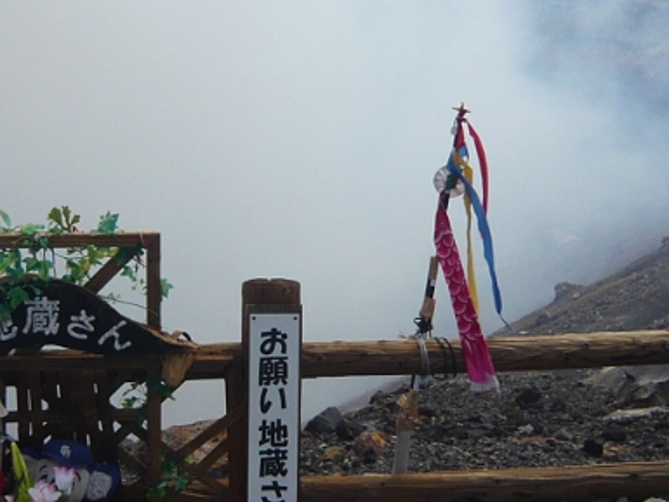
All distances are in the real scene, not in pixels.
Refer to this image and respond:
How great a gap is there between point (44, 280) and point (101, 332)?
9.2 inches

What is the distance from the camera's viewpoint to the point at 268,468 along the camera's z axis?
405 cm

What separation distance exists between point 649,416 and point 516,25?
30.5 m

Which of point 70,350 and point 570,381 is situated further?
point 570,381

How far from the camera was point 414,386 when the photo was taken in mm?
4283

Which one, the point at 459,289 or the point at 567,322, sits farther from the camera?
the point at 567,322

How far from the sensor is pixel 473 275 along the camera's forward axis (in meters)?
4.38

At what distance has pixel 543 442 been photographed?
7.16 m

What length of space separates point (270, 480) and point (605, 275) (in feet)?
60.2

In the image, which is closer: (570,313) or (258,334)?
(258,334)

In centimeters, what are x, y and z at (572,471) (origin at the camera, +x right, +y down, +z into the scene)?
(79, 74, 441)

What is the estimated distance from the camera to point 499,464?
6.76 m

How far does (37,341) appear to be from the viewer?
12.7 feet

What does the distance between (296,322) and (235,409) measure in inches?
13.3

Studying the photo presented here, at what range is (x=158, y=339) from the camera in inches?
153

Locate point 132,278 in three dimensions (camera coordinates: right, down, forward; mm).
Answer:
(-630, 87, 4011)

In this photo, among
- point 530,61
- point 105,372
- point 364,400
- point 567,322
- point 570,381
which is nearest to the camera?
point 105,372

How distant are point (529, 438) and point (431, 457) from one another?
2.22 ft

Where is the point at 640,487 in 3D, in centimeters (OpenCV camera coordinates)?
(102, 79, 445)

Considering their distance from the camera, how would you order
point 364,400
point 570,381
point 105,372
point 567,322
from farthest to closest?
1. point 567,322
2. point 364,400
3. point 570,381
4. point 105,372

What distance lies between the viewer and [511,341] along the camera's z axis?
4.28 metres

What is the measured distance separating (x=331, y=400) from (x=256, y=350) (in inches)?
396

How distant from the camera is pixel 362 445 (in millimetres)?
6982
